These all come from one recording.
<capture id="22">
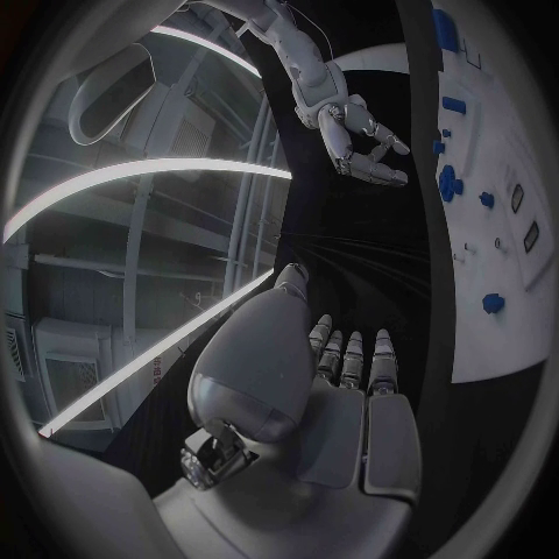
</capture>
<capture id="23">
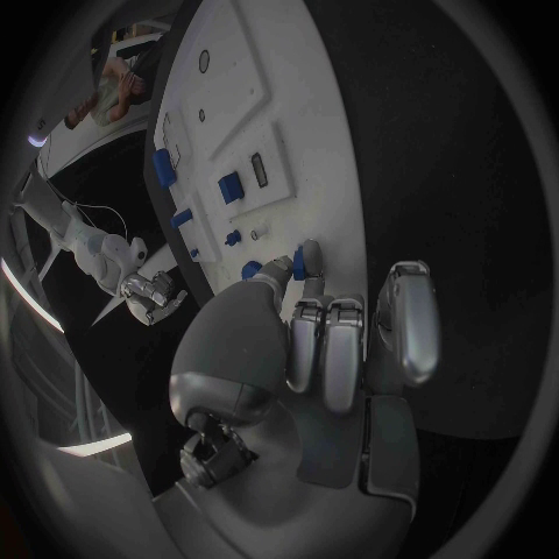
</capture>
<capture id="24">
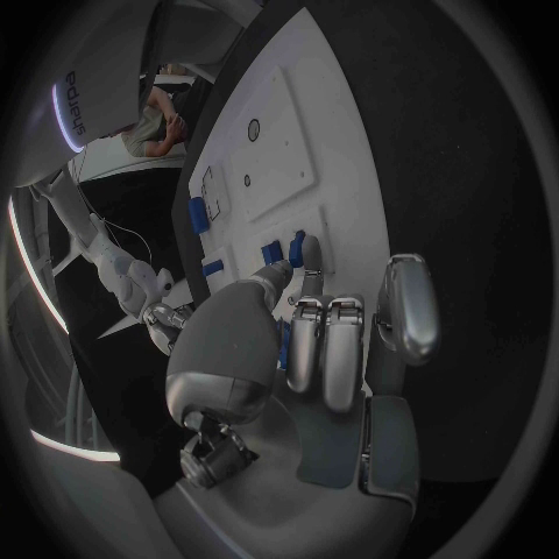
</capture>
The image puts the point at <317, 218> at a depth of 124 mm.
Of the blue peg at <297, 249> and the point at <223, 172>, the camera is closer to the blue peg at <297, 249>.
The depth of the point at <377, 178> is 91 mm.
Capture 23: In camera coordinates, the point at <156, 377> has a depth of 935 mm.
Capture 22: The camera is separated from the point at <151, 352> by 1103 mm.
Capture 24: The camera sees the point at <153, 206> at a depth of 1237 mm.
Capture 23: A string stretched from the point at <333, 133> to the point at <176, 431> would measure 1509 mm.
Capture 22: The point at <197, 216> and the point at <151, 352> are 1599 mm apart.
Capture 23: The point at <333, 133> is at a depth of 77 mm.
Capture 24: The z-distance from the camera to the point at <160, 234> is 1350 mm.
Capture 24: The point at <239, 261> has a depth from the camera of 250 mm.
